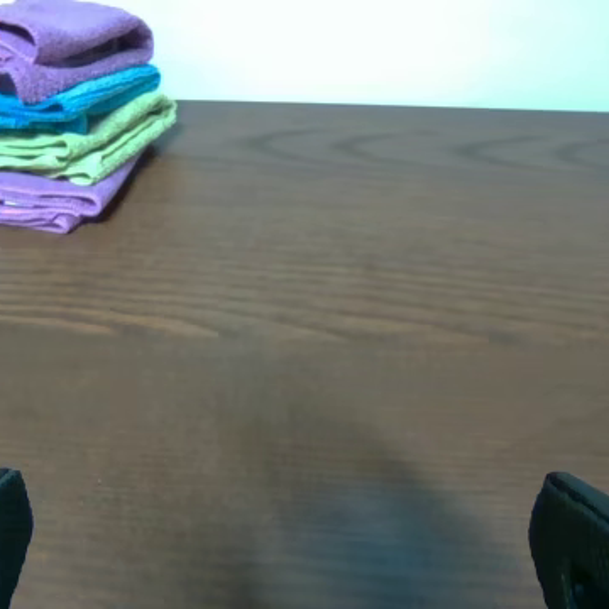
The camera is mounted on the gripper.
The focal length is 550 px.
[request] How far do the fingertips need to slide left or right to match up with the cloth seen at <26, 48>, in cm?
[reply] left by 16.7 centimetres
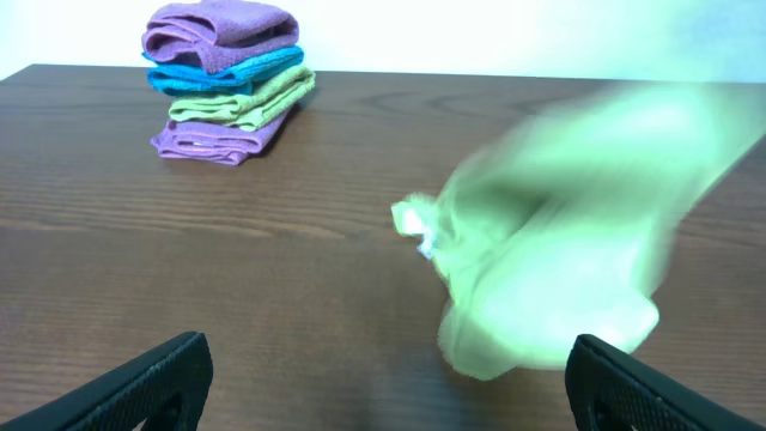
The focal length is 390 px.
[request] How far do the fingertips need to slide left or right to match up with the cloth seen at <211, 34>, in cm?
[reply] left by 16.4 centimetres
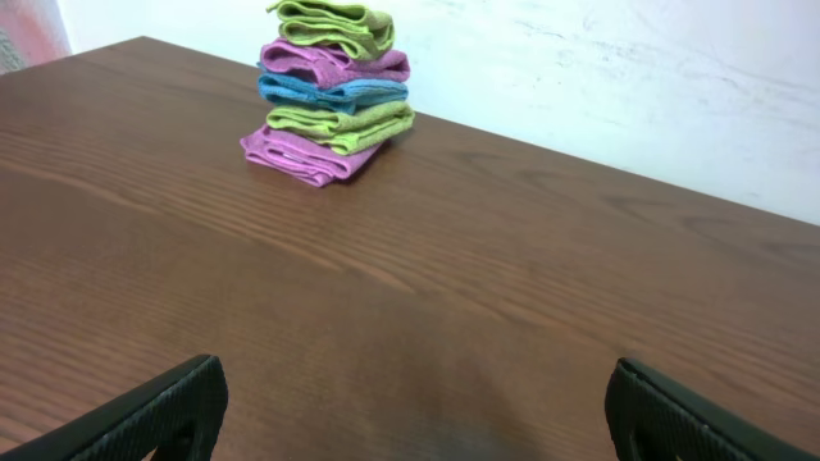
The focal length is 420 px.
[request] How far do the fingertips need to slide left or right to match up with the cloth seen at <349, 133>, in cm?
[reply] left by 6.6 centimetres
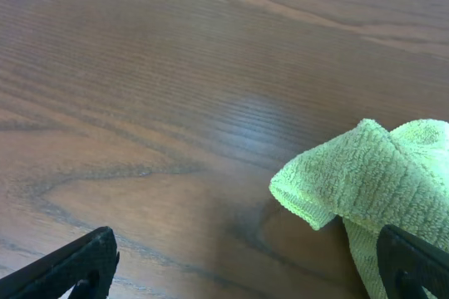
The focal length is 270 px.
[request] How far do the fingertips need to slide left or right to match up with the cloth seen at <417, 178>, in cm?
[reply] right by 8.1 centimetres
